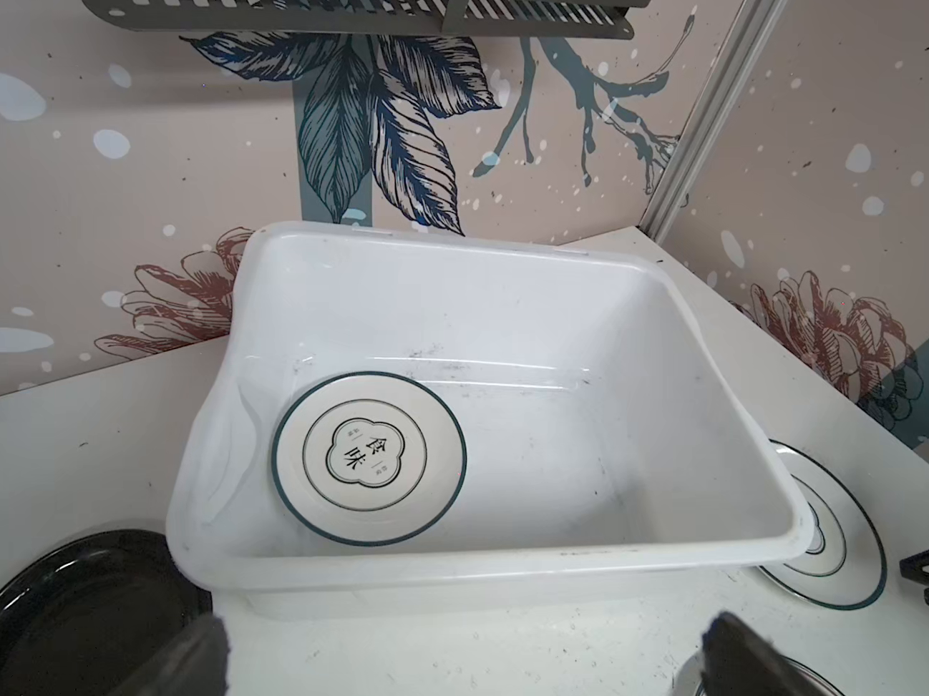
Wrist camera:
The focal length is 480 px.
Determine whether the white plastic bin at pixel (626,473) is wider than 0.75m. no
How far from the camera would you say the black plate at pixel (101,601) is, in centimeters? It's 35.0cm away.
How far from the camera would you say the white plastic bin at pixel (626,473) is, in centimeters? Somewhere near 51.4cm.
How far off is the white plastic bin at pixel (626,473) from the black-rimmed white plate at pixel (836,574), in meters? Roughly 0.225m in a straight line.
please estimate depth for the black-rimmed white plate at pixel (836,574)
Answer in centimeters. Roughly 48.8cm.
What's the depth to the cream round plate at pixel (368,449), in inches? 18.6in, roughly.
